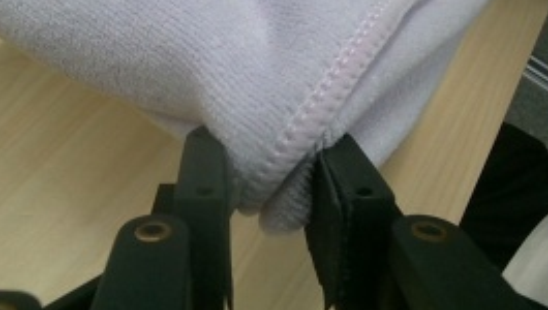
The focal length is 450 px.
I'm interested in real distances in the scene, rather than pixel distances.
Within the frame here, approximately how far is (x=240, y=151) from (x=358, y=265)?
0.032m

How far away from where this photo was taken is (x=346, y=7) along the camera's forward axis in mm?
105

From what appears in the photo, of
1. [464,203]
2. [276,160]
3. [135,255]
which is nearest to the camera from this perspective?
[135,255]

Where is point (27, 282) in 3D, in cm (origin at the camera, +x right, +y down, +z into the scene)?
(-10.7, 5.5, 18.6)

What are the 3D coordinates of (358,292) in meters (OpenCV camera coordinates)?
(0.015, 0.024, 0.083)

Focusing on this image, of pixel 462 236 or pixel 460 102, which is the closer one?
pixel 462 236

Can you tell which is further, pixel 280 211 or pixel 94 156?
pixel 94 156

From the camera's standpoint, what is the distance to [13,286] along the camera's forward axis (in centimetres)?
18.3

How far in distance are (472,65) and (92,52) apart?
26.9 centimetres

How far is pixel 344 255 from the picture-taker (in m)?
0.081

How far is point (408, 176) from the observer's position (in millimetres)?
262

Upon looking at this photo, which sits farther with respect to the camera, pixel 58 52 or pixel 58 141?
pixel 58 141

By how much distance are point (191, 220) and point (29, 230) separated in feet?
0.506

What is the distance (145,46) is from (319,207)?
0.177 feet

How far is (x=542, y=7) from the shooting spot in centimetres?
35.2

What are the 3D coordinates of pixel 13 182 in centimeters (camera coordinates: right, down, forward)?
(-12.2, 1.3, 19.7)

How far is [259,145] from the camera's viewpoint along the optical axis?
0.094 meters

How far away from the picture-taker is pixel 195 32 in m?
0.099

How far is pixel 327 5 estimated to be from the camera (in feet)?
0.345

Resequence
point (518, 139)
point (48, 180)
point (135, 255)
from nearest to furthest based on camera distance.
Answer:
point (135, 255) → point (48, 180) → point (518, 139)

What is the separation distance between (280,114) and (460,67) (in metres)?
0.247

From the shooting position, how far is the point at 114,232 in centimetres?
20.4

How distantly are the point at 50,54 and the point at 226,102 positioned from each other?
0.177ft
